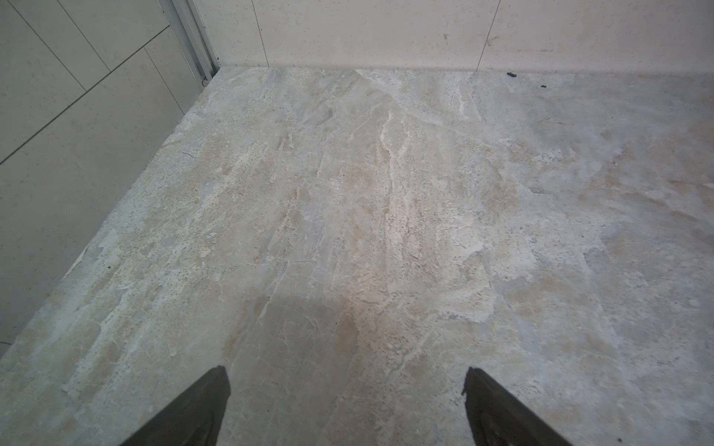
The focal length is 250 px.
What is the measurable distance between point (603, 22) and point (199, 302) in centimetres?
48.2

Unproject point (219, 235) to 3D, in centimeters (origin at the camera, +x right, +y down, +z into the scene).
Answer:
(-10.3, 0.5, 19.6)

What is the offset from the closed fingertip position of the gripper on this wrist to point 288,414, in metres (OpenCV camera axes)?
(-0.033, 0.043, 0.040)

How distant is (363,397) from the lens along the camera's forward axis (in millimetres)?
136

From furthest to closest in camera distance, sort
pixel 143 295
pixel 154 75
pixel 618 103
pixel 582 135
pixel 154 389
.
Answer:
pixel 154 75 > pixel 618 103 > pixel 582 135 > pixel 143 295 > pixel 154 389

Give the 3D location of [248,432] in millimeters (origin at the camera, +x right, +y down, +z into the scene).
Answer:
(-54, 100, 131)

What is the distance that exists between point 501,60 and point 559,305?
0.977 feet

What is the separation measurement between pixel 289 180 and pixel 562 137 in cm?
26.3

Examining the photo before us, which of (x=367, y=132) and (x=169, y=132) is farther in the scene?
(x=169, y=132)

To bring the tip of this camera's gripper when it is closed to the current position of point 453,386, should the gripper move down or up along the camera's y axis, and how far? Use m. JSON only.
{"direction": "down", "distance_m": 0.031}

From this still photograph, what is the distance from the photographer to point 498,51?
31.0 cm

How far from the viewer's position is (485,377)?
0.278 ft

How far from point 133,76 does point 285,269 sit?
283mm

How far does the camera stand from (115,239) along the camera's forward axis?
20.0cm

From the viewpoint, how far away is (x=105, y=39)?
0.249m

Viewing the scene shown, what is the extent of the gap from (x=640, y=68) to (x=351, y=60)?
1.151ft

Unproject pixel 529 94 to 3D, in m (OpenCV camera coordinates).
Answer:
(0.200, -0.140, 0.279)

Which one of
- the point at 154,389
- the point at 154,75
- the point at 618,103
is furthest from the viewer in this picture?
the point at 154,75

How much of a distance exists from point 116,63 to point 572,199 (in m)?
0.446

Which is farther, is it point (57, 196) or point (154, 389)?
point (57, 196)

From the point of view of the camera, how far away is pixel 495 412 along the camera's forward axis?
0.246 feet

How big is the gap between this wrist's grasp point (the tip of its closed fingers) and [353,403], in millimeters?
56

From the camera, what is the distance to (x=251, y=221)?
0.662 feet

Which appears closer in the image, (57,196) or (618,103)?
(57,196)

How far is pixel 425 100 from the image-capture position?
0.280 metres

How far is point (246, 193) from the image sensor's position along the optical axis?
0.219 m

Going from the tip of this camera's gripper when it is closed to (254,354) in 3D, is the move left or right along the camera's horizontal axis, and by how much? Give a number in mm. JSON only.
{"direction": "left", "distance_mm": 57}
